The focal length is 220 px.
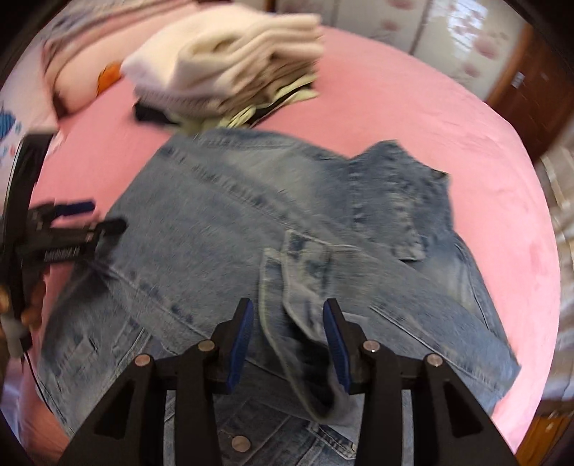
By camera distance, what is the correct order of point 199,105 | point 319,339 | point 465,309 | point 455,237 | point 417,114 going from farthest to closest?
point 417,114 → point 199,105 → point 455,237 → point 465,309 → point 319,339

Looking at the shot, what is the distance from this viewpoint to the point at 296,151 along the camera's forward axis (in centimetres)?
25.4

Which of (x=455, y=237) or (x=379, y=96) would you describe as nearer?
(x=455, y=237)

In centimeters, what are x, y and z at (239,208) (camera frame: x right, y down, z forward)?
(-4.9, -3.9, 21.9)

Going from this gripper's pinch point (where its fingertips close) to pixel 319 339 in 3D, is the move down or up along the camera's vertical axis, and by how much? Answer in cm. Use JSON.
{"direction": "down", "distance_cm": 3.8}

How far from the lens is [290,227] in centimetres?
21.5

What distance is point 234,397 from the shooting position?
0.501ft

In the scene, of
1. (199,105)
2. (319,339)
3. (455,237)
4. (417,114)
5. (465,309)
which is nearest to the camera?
(319,339)

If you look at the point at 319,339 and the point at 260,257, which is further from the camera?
the point at 260,257

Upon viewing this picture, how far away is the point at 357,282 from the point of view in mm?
200

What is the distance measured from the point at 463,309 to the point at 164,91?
51.1 centimetres

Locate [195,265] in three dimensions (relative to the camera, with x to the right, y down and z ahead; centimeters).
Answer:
(-8.6, 1.8, 19.2)

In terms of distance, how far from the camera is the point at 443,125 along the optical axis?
365 mm

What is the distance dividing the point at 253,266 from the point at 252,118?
233 mm

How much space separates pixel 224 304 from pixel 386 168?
0.815ft

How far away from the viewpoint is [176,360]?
0.228 ft

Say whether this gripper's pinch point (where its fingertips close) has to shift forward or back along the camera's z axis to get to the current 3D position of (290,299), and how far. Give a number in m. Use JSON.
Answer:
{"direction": "forward", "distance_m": 0.053}

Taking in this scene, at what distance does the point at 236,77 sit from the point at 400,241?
0.915 ft

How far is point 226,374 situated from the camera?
6.5 cm

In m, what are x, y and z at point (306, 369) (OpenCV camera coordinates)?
(0.015, 0.098, 0.156)

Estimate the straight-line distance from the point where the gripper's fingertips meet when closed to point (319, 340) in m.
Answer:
0.057

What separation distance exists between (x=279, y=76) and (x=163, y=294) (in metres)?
0.358

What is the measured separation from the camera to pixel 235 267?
19.6cm

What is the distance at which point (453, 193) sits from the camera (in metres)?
0.269

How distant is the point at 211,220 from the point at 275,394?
173mm

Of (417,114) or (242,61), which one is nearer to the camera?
(242,61)

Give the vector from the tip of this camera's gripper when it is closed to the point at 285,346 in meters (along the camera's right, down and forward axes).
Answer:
(-0.003, 0.043, 0.034)
